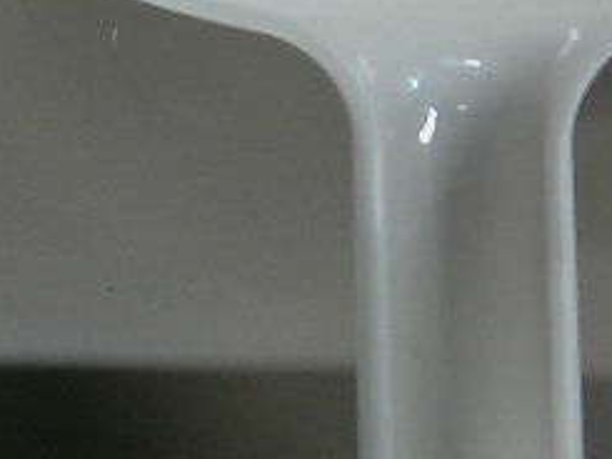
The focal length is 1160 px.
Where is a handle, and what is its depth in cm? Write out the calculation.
Position in the image: (463, 130)
Edges: (361, 409), (579, 406)
Size in pixels = √((579 − 361)² + (409 − 406)²) = 218 px
True size ≈ 2.9 cm
Distance = focal length × true size ÷ size in pixels = 1160 × 2.9 ÷ 218 = 15.4 cm
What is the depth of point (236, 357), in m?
0.24
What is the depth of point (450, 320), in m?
0.16
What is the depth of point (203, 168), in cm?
23.6
